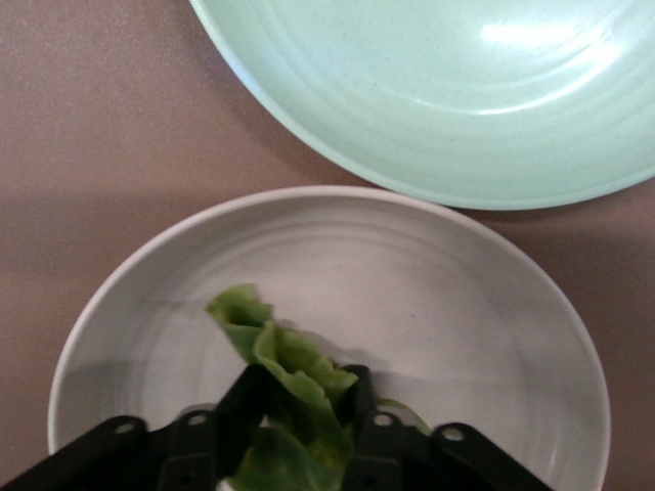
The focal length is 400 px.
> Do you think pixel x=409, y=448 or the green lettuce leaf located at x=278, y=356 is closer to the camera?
Pixel x=409, y=448.
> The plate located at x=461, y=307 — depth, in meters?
0.142 m.
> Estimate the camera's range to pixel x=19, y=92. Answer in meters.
0.133 m.
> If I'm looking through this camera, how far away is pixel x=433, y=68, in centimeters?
12.5 cm.
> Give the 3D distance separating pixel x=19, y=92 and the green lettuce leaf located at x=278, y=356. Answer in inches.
4.9 in.
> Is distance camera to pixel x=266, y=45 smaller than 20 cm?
Yes.
